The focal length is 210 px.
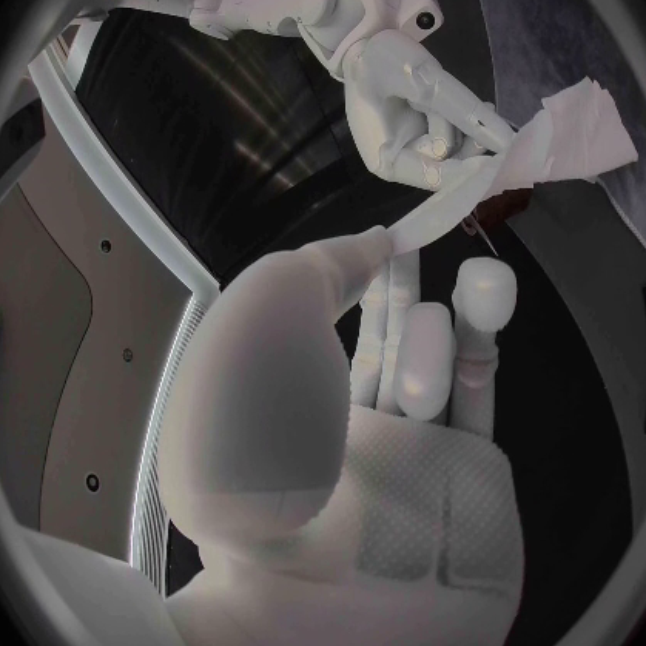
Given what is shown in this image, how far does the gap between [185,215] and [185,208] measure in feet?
0.132

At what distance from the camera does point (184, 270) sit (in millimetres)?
1250

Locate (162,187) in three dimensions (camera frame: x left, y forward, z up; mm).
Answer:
(1030, 992, 670)

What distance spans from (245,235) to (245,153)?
445 millimetres

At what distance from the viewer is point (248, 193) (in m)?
1.074

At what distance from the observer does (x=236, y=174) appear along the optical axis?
0.989 m

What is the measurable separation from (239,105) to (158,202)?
80.7cm

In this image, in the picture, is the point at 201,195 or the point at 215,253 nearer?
the point at 201,195

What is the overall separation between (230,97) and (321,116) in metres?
0.446

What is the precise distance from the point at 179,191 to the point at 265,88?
2.441ft

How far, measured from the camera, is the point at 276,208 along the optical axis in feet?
3.763

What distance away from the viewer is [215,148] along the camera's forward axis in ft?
2.861

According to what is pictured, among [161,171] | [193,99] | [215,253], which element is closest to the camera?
[193,99]

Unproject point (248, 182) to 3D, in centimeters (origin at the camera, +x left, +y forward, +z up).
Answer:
(42.1, 102.6, 62.3)

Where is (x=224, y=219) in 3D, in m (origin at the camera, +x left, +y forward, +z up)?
(0.634, 1.184, 0.518)

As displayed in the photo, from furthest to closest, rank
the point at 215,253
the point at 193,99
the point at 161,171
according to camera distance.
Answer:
the point at 215,253 > the point at 161,171 > the point at 193,99

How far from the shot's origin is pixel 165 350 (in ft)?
3.510

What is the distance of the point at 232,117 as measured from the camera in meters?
0.770

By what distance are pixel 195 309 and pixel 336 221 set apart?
1055 mm

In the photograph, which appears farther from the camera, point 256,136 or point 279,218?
point 279,218

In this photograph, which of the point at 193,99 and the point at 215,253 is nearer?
the point at 193,99

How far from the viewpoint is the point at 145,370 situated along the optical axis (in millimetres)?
940

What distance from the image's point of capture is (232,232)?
4.095ft
